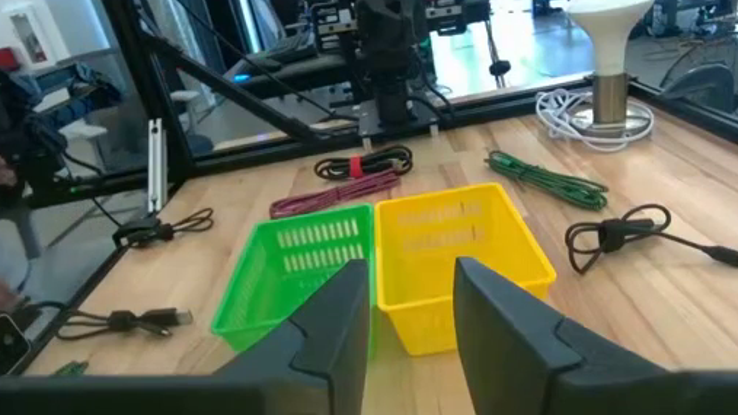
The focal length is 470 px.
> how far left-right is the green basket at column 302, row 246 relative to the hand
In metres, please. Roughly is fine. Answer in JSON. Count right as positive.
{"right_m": -0.08}
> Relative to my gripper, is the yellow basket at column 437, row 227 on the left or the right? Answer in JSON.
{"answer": "right"}
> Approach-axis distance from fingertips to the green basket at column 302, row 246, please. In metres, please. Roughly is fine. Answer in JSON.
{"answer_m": 0.30}
